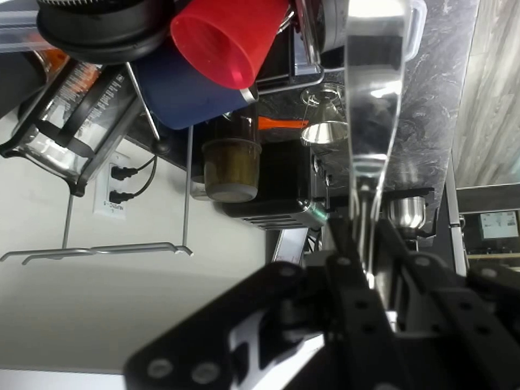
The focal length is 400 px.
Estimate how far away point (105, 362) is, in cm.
64.0
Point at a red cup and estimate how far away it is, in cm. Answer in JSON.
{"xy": [222, 28], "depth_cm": 28.8}
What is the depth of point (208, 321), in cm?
9.7
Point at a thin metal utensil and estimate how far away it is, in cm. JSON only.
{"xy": [374, 50], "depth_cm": 13.5}
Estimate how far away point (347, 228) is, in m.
0.156
